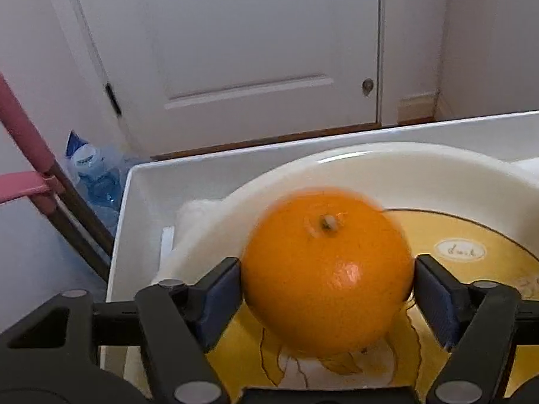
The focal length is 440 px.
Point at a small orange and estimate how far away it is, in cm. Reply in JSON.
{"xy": [326, 263], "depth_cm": 12.6}
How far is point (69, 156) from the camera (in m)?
0.955
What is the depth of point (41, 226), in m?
0.779
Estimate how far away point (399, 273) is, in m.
0.133
